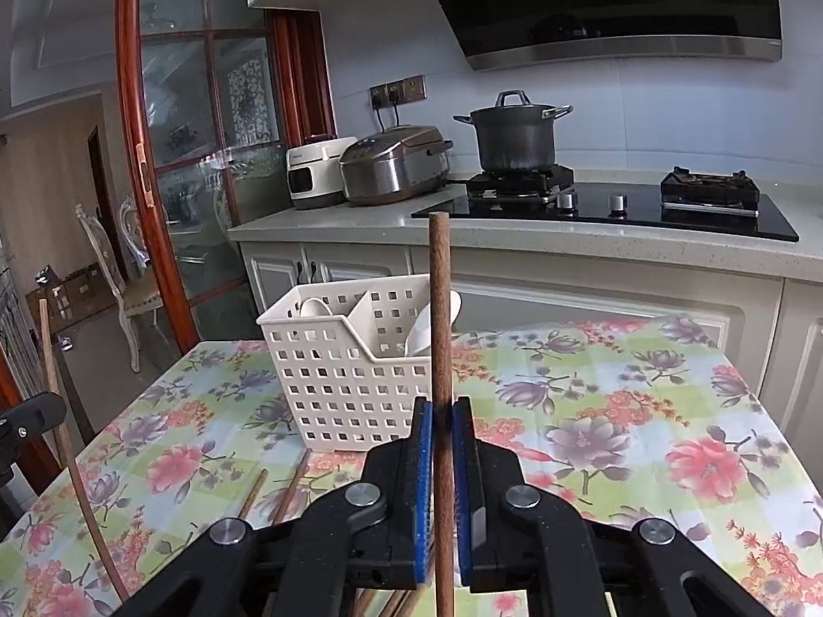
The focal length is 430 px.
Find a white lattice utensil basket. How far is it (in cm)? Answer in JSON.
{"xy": [347, 376], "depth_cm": 35.1}
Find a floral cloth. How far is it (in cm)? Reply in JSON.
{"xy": [633, 420], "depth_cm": 38.2}
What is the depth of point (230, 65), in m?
1.351
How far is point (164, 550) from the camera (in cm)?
27.6
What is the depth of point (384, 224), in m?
0.940
